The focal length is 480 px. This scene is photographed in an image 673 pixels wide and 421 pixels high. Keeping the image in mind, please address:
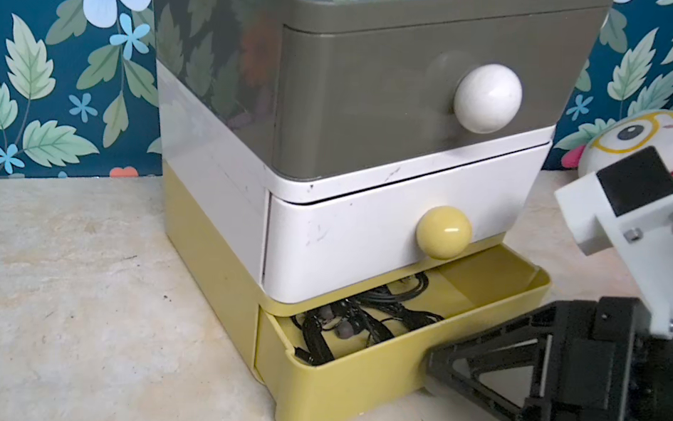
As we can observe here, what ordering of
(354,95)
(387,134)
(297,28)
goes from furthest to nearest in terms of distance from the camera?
(387,134) > (354,95) > (297,28)

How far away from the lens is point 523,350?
260mm

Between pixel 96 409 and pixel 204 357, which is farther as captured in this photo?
pixel 204 357

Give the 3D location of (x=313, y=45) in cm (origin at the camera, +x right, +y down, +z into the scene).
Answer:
(-1.2, -6.1, 21.0)

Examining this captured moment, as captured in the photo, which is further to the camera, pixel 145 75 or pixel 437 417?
pixel 145 75

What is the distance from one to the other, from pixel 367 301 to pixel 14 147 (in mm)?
412

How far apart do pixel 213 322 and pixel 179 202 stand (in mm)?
95

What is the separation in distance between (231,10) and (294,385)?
0.600 feet

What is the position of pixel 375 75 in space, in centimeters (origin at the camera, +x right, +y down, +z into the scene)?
(1.4, -5.4, 23.1)

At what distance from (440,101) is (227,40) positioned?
0.111 m

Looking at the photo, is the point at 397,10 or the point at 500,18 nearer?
the point at 397,10

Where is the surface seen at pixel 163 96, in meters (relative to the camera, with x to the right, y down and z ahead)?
(-0.131, -0.079, 0.354)

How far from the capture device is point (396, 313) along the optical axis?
0.361m

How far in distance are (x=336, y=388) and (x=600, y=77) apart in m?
0.549

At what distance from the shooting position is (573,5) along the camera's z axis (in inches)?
11.03

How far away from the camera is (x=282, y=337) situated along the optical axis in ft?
0.863

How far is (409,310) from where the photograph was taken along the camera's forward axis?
1.204 ft

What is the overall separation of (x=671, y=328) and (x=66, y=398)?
0.326 m

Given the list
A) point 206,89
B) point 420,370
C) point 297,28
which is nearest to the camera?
point 297,28

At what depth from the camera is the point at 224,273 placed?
0.318 meters

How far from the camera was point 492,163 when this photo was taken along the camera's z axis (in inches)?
12.09

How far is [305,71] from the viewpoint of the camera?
214 millimetres

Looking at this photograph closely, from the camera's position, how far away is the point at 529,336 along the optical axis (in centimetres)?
25.0
